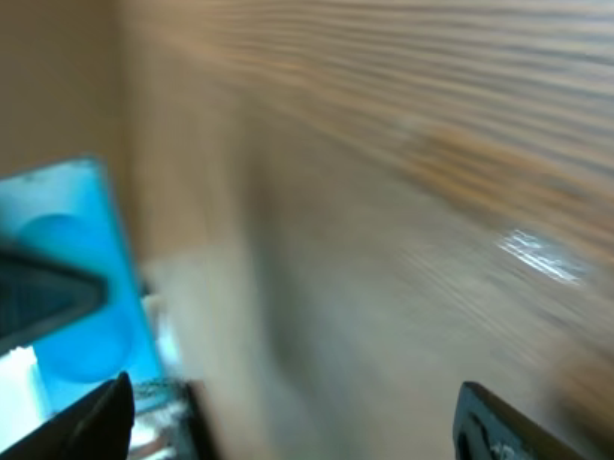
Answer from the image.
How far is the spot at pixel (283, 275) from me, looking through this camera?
~21.4 cm
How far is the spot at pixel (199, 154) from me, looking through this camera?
~32.1 cm
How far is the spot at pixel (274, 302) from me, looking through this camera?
~23.1 cm
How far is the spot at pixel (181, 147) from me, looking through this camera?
~37.5 cm
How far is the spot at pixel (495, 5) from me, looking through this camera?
~9.0 cm
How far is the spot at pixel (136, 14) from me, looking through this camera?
~47.2 cm
